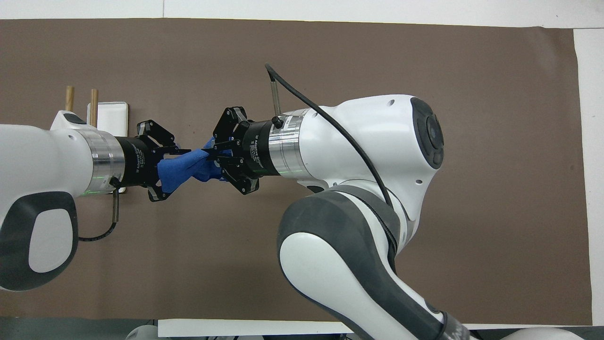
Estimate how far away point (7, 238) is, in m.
0.31
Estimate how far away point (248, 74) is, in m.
0.88
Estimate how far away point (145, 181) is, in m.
0.48
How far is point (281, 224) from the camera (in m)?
0.30
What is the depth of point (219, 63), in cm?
87.9
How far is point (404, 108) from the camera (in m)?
0.29
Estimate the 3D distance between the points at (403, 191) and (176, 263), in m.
0.69
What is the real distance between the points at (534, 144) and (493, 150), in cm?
11.0
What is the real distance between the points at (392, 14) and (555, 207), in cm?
67.2
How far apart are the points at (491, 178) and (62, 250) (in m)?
0.91
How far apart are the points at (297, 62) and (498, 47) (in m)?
0.55
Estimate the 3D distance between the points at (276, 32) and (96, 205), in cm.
66.4
